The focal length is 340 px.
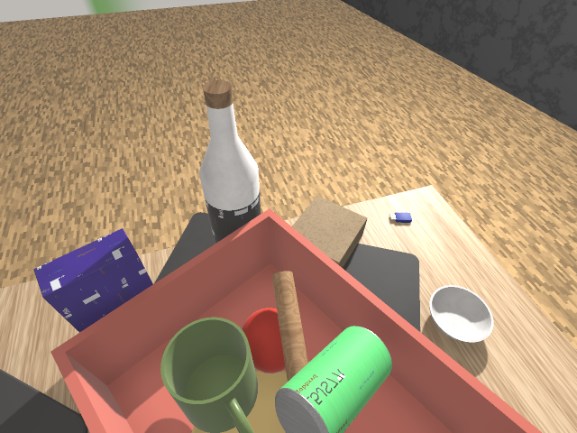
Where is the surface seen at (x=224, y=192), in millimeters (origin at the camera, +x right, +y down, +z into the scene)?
(-80, -30, 426)

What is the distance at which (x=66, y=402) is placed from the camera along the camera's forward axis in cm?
43.2

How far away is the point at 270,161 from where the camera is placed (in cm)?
222.0

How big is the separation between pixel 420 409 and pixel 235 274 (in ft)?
0.99

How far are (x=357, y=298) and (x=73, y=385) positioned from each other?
0.31 metres

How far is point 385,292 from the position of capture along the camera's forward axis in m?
0.54

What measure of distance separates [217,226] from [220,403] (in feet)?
0.78

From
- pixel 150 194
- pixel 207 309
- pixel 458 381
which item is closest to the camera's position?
pixel 458 381

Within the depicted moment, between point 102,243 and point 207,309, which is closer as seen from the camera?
point 102,243

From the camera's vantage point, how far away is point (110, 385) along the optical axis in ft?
1.45

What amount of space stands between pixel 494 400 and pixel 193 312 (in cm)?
37.1

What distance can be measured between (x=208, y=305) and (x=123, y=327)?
0.13 m

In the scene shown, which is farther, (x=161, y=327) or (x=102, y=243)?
(x=161, y=327)

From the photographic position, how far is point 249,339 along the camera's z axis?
0.39 m

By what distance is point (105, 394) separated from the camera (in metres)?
0.40

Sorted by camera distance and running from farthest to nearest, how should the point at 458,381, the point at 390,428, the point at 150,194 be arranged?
the point at 150,194
the point at 390,428
the point at 458,381

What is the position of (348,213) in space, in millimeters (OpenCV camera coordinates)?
(102, -5, 587)

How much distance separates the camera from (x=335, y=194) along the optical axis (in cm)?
203.0

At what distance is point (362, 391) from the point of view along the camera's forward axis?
330mm

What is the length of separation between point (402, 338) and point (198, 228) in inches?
15.35

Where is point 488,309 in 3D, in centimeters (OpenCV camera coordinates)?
(28.9, 13.5, 49.9)

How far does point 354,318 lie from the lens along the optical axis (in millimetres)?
452
